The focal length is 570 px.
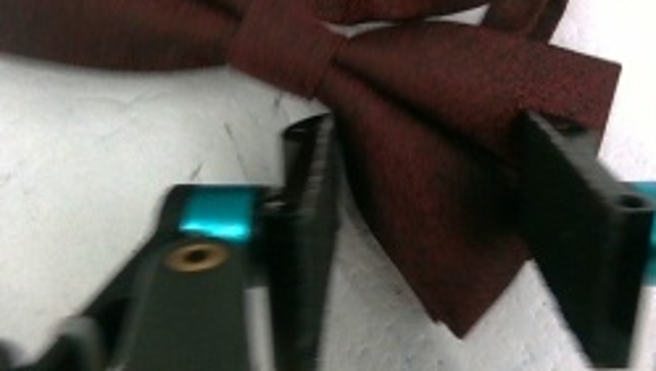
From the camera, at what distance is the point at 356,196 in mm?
96

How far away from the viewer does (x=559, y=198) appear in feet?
0.249

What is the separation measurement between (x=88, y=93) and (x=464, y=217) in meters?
0.075

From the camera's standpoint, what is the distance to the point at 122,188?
112mm

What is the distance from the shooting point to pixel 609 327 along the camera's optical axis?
0.069 metres

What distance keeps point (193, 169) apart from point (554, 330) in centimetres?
7.6

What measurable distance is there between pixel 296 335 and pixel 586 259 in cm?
3.7

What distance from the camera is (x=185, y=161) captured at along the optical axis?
112mm

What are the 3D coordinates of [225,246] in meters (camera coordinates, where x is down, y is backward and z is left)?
(0.007, -0.069, 0.012)

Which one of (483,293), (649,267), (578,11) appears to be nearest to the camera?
(649,267)

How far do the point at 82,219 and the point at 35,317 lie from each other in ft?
0.064

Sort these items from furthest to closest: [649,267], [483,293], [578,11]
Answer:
1. [578,11]
2. [483,293]
3. [649,267]

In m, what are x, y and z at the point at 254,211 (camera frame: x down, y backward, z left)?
(0.003, -0.074, 0.009)

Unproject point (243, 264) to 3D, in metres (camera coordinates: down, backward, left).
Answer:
(0.009, -0.068, 0.010)

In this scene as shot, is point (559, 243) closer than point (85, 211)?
Yes

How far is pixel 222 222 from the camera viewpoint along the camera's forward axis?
0.073 m

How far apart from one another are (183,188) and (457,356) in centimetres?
6.3

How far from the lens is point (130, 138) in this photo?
0.369ft

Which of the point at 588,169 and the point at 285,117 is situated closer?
the point at 588,169

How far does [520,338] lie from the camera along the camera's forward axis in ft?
0.364

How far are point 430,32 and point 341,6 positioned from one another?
0.018 m

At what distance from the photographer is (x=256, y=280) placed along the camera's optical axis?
73 mm

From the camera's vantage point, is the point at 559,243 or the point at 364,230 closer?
the point at 559,243
